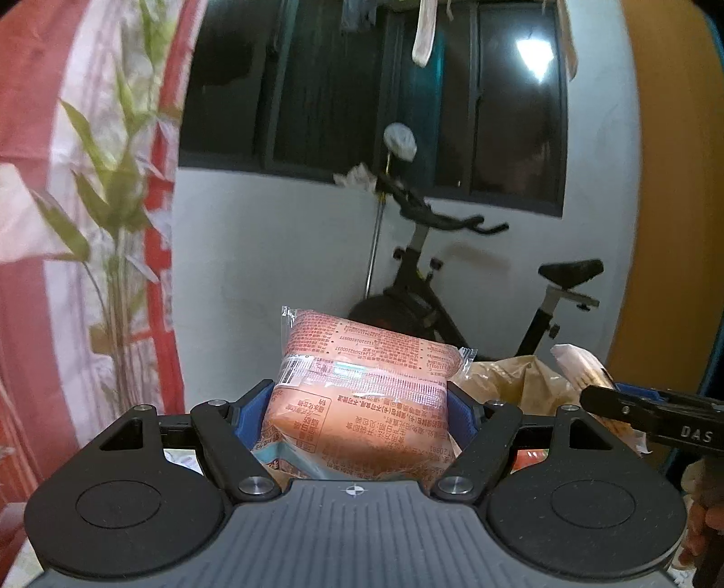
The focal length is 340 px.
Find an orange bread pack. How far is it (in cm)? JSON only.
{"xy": [358, 407], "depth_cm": 11.8}
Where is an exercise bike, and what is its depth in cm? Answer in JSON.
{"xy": [408, 307], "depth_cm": 133.9}
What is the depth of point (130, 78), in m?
0.38
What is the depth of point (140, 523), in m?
0.04
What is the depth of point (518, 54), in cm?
117.6
